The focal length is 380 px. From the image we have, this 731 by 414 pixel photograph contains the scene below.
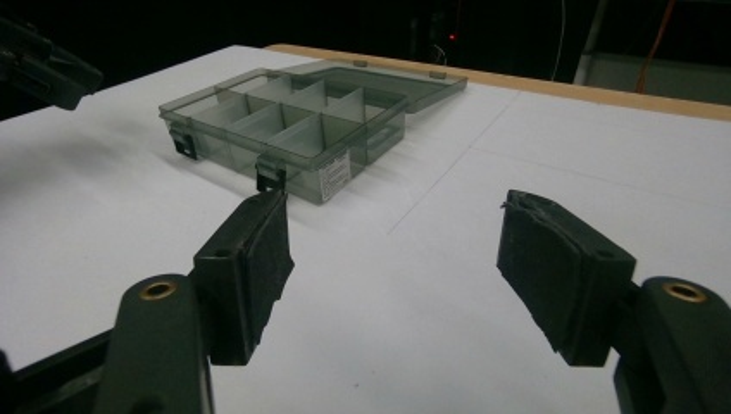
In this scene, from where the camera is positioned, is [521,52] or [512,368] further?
[521,52]

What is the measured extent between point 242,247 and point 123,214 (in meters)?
0.27

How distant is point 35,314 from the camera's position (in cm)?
21.3

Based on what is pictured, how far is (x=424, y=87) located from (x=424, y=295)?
0.984 ft

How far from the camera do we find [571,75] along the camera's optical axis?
5.031ft

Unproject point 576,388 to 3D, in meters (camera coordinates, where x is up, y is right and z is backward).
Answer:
(-0.081, 0.094, -0.165)

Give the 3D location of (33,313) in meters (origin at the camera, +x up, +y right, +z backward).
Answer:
(-0.061, -0.190, -0.213)

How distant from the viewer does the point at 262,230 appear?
0.08 meters

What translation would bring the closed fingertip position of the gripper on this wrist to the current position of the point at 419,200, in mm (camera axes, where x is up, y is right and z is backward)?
(11, 32, -166)

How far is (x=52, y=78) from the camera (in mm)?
282

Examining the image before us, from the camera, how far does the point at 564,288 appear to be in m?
0.08

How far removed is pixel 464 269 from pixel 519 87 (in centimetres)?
35.3

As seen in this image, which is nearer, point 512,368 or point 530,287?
point 530,287

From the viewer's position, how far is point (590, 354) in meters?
0.08

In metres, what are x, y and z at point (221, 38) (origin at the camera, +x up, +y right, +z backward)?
(0.467, -0.398, -1.037)

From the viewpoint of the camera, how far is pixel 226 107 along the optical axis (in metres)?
0.35

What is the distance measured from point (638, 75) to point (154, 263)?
5.635 feet

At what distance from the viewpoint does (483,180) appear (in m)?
0.30

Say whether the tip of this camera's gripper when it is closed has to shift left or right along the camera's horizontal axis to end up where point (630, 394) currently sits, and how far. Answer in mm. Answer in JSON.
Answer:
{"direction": "right", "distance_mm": 38}

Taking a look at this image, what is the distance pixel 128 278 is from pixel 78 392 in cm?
19.8

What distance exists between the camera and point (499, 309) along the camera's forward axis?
0.20m

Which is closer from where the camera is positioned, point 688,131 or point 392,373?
point 392,373

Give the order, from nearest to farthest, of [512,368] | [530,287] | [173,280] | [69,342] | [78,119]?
[173,280]
[530,287]
[512,368]
[69,342]
[78,119]

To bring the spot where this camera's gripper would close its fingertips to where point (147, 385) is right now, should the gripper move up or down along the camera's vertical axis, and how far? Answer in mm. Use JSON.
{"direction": "down", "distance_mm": 17}

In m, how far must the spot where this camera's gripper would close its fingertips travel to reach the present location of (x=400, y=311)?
0.10

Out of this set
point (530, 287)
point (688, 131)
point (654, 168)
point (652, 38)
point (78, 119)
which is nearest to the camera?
point (530, 287)

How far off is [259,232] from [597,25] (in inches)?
69.05
